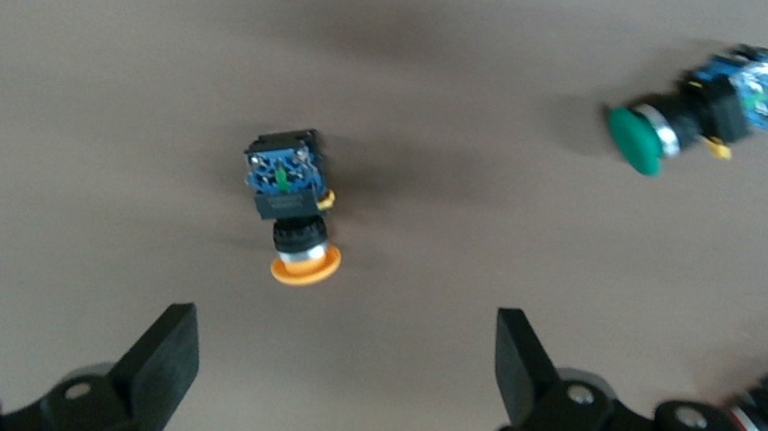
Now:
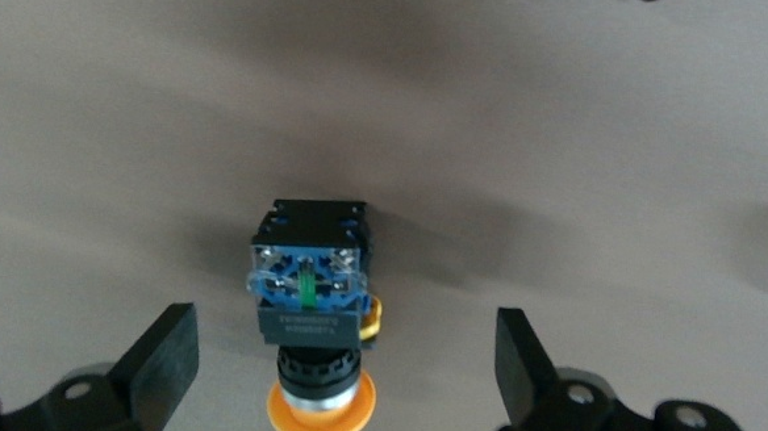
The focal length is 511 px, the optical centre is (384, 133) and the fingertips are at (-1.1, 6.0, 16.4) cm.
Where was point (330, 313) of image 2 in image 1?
[297, 192]
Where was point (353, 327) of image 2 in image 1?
[312, 200]
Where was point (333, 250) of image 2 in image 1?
[292, 150]
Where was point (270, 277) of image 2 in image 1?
[258, 174]
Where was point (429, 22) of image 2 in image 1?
[335, 9]
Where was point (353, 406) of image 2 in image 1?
[324, 260]
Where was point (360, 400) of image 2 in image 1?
[329, 257]
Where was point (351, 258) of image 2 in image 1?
[305, 155]
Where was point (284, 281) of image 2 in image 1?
[267, 176]
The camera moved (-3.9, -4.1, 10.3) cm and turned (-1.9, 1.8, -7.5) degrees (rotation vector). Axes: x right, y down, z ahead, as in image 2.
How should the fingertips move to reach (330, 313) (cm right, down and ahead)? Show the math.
In image 1: (297, 192)
Lens distortion: small
With the camera's turn undone = (297, 192) rotated by (1.9, -1.8, 7.5) degrees = (275, 162)
Disparity in y = 162 − 313 = -151 px
Pixels from centre = 162 − 133 = 29 px
Depth = (focal length × move down − pixels from centre × move ahead) / disparity = (511 × (-4.1) − 29 × 10.3) / (-151) = (-2095.1 − 298.7) / (-151) = -2393.8 / (-151) = 15.9 cm
Right of the camera = (x − centre x) × depth / focal length = (330 − 384) × 15.9 / 511 = -1.7 cm
Down from the camera = (y − centre y) × depth / focal length = (313 − 133) × 15.9 / 511 = 5.6 cm
Offset = (right, down, depth) − fingertips = (-1.7, 5.6, 15.9) − (-1.1, 6.0, 16.4) = (-0.6, -0.4, -0.5) cm
Between the fingers? yes
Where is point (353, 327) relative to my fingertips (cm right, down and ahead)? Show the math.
In image 1: (312, 200)
Lens distortion: small
With the camera's turn undone = (312, 200) rotated by (1.9, -1.8, 7.5) degrees = (289, 172)
Disparity in y = 172 − 327 = -155 px
Pixels from centre = 172 − 133 = 39 px
Depth = (focal length × move down − pixels from centre × move ahead) / disparity = (511 × (-4.1) − 39 × 10.3) / (-155) = (-2095.1 − 401.7) / (-155) = -2496.8 / (-155) = 16.1 cm
Right of the camera = (x − centre x) × depth / focal length = (353 − 384) × 16.1 / 511 = -1.0 cm
Down from the camera = (y − centre y) × depth / focal length = (327 − 133) × 16.1 / 511 = 6.1 cm
Offset = (right, down, depth) − fingertips = (-1.0, 6.1, 16.1) − (-1.1, 6.0, 16.4) = (0.1, 0.1, -0.3) cm
Between the fingers? yes
